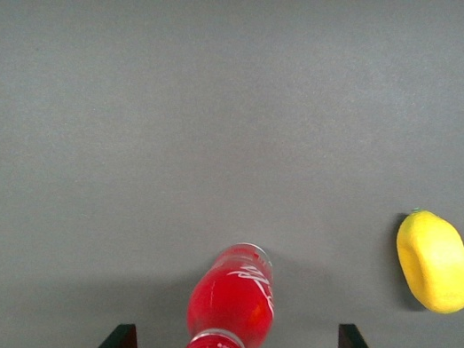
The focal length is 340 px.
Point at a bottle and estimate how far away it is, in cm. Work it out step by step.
Pixel: (230, 305)
Edge pixels: (187, 313), (261, 344)
Size in pixels = √((261 − 187)² + (344 − 313)²) = 80 px
True size ≈ 3.8 cm
Depth = focal length × true size / size in pixels = 340 × 3.8 / 80 = 16.1 cm
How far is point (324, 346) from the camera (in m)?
0.318
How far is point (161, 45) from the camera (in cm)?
30.6
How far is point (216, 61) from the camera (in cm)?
30.6
